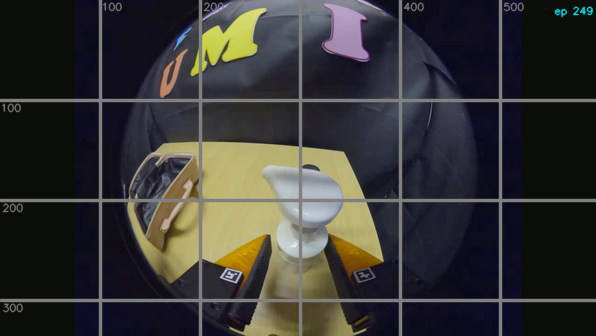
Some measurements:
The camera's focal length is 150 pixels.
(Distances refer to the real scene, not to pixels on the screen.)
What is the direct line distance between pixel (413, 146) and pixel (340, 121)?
42.0 centimeters
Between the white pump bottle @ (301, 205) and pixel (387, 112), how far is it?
64.2 centimeters
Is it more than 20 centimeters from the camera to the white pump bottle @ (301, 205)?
no
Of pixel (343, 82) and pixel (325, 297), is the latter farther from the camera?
no
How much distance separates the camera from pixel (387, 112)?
48.4 centimeters
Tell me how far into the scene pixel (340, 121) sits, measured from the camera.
53.4 centimeters
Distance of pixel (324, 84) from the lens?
43.2 centimeters
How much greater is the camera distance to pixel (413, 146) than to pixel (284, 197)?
49.1 centimeters
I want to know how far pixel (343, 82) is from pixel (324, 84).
7.2 centimeters
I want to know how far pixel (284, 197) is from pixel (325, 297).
22.1 centimeters
